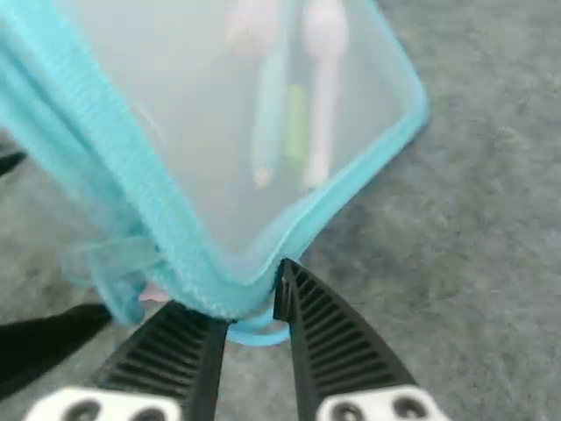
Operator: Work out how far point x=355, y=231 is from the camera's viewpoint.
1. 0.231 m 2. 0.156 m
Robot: 1
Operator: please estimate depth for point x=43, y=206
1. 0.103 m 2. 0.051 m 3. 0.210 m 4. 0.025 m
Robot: 3
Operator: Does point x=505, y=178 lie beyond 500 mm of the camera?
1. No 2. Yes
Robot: 1
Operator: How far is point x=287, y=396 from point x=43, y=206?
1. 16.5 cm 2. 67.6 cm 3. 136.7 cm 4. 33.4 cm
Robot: 1
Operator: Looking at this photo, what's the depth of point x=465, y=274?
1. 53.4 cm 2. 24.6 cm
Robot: 2
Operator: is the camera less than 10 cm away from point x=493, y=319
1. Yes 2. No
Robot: 2
